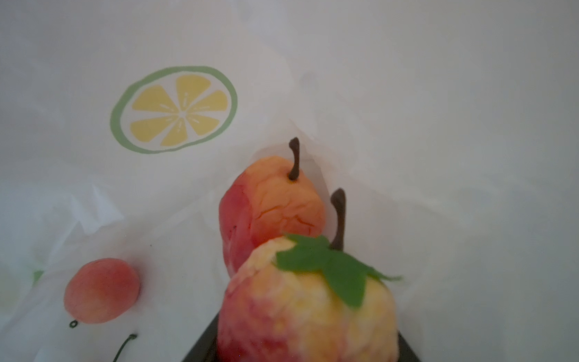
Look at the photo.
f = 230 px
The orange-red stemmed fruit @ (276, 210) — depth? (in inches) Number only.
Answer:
4.2
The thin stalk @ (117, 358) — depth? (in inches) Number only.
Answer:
6.6
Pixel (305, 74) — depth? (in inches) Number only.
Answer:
6.8
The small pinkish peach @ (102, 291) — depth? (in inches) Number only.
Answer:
5.5
